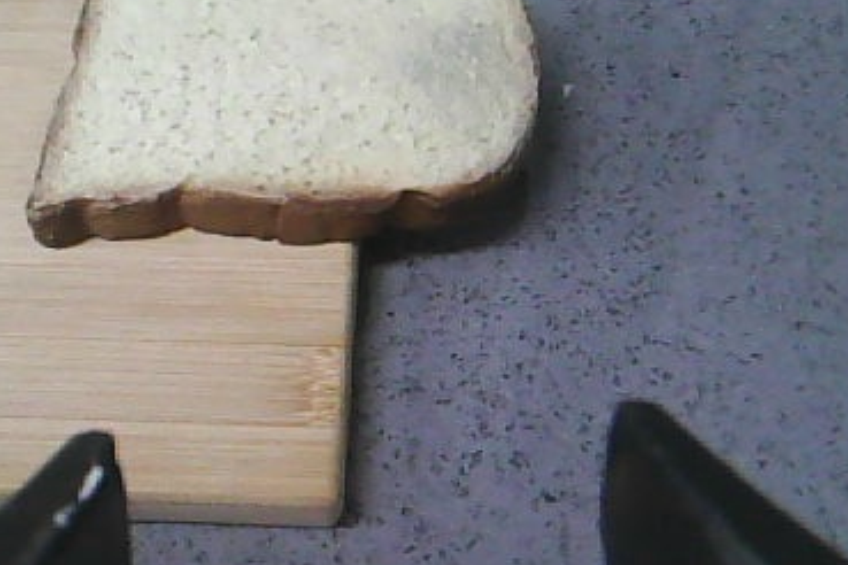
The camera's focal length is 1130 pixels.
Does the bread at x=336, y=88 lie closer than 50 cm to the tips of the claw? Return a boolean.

true

